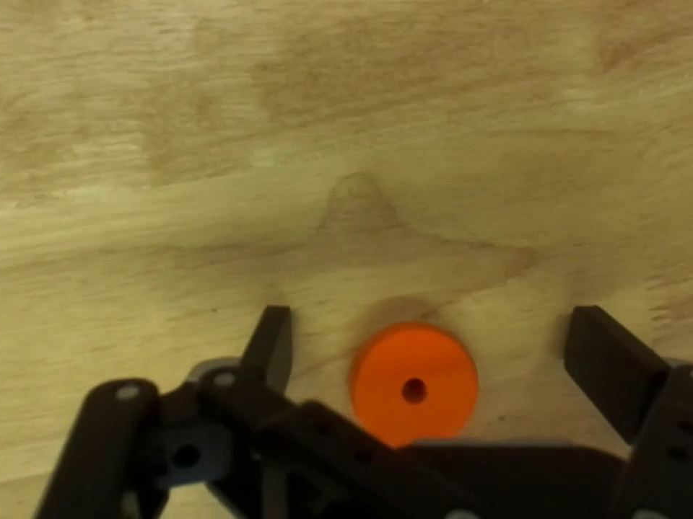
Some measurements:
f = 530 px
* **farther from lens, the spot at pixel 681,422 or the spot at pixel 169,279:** The spot at pixel 169,279.
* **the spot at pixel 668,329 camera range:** 7 inches.
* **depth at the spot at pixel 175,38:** 6 inches.
